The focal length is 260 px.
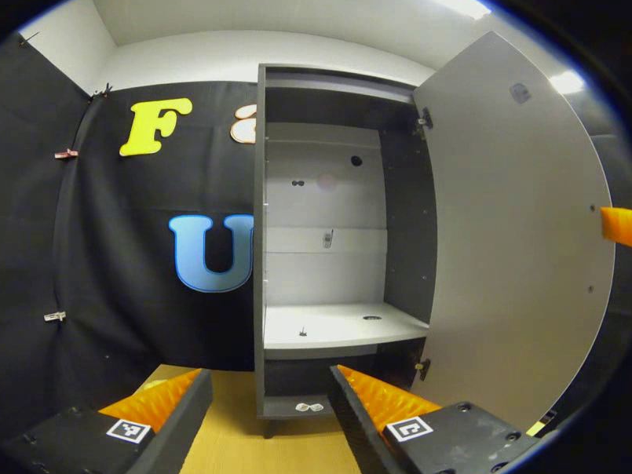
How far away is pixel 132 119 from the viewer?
2.402ft

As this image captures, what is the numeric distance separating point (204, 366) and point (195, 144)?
3.174ft

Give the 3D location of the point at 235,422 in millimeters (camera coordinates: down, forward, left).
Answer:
(563, 470, 186)

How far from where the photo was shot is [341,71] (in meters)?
0.456

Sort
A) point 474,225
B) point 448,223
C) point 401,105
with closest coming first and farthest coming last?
point 474,225, point 448,223, point 401,105

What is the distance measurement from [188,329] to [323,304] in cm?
50.2

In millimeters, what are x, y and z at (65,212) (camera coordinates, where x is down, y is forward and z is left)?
(-133, 582, 914)

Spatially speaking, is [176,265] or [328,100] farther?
[176,265]

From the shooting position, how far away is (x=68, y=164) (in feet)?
1.924

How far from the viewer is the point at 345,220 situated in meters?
0.735

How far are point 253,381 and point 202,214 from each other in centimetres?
69.4

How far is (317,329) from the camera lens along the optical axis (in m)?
0.476

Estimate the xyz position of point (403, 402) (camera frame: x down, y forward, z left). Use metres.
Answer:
(0.089, 0.093, -0.049)

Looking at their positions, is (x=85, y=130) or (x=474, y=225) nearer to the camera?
(x=474, y=225)

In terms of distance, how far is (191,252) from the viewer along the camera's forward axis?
0.775 meters

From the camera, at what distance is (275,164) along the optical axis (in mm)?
708

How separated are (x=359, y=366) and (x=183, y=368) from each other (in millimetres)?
652

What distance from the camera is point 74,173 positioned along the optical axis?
1.979ft

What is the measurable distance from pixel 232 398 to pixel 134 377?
1.656 feet

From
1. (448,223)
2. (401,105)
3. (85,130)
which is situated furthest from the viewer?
(85,130)

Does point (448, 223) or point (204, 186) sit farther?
point (204, 186)

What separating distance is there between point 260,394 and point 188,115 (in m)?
1.093

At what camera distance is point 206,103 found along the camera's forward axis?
2.771 ft
